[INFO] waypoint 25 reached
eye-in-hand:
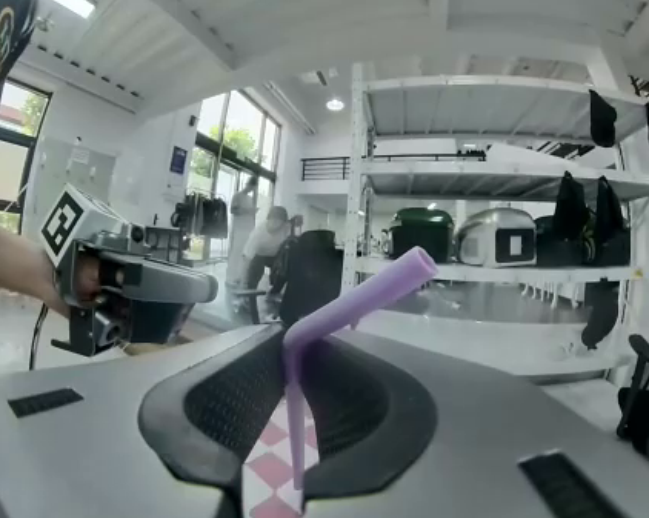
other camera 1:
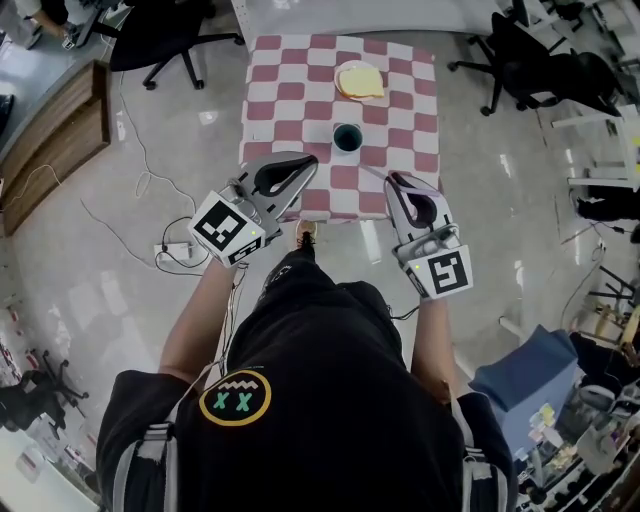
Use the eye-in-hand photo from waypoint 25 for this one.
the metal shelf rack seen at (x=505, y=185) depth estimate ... 4 feet.
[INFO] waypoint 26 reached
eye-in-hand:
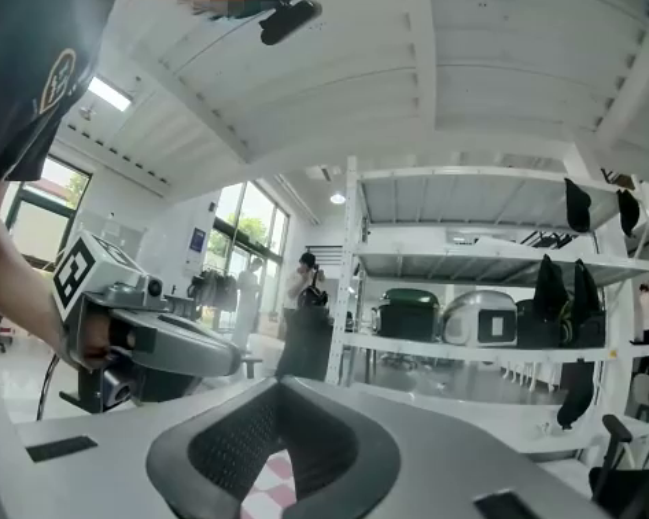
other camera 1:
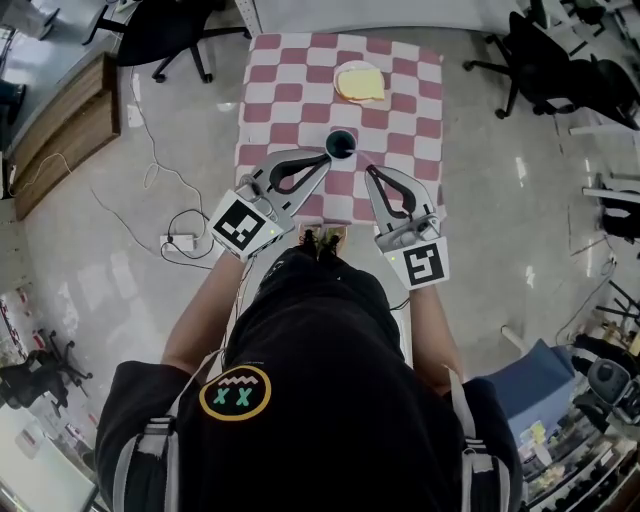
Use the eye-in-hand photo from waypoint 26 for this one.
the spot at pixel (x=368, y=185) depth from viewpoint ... 4 feet.
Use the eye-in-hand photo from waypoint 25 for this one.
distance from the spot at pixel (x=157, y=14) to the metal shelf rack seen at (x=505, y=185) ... 10 feet.
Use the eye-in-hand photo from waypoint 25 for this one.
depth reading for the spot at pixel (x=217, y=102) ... 12 feet.
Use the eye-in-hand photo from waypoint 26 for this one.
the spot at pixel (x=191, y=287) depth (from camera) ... 11 feet.
